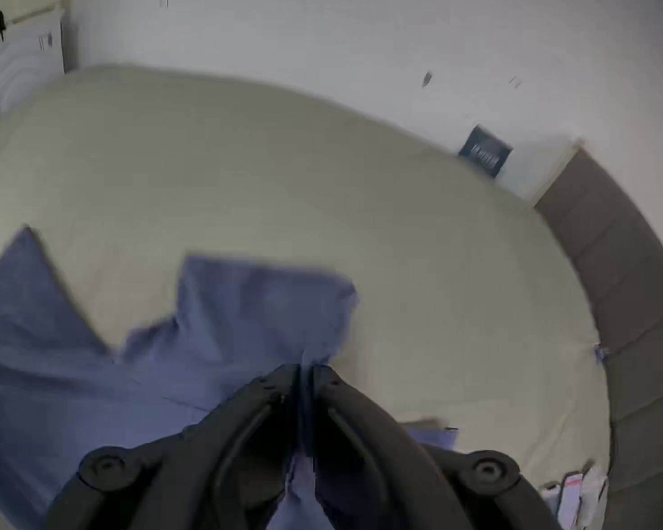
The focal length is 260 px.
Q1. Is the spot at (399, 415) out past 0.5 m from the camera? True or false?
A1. False.

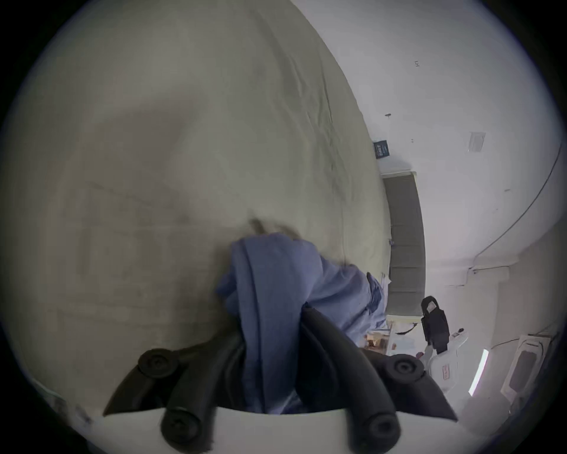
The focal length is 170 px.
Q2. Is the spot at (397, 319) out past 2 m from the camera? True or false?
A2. False.

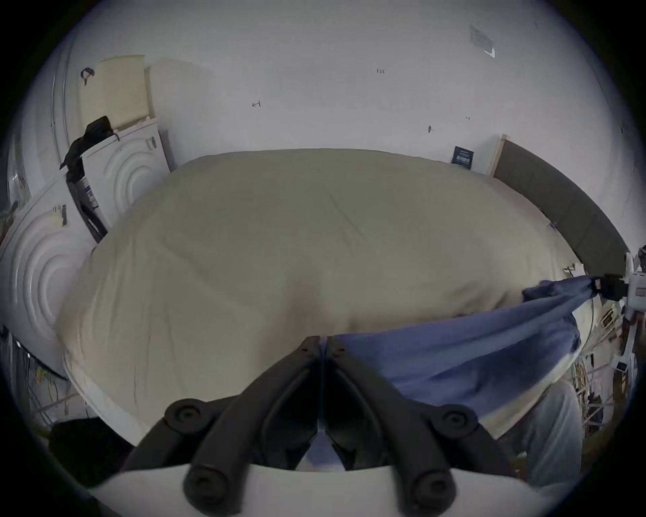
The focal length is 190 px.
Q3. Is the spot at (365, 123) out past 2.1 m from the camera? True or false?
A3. False.

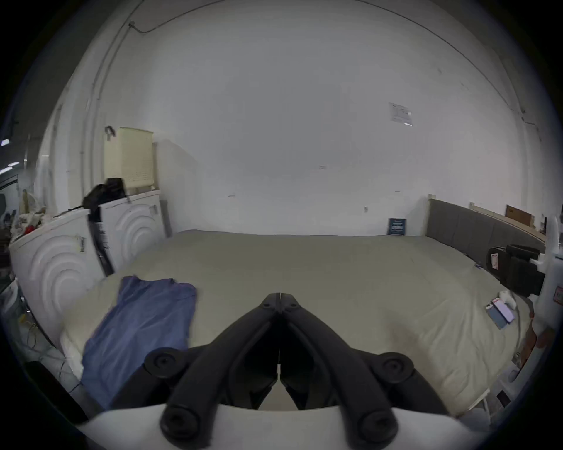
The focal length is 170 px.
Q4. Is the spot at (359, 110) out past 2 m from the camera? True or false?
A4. False.

